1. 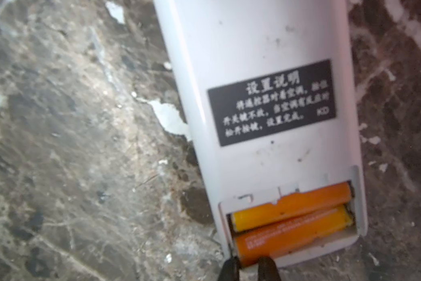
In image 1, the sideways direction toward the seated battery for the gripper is right.
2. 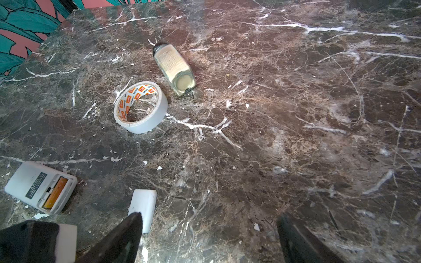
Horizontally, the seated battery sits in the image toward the left.
